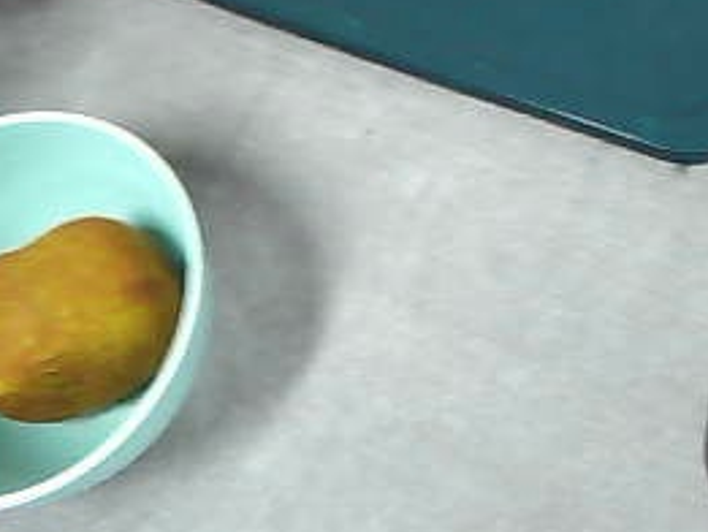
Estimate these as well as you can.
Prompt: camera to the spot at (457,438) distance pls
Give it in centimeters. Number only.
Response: 37.1

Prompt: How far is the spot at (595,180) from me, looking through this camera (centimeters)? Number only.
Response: 39.0

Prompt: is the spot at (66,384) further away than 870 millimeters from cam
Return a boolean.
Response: false

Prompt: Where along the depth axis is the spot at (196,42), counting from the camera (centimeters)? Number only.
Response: 44.0

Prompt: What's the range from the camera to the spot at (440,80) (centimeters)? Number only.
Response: 40.9

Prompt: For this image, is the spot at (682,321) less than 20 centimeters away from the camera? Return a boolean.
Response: false

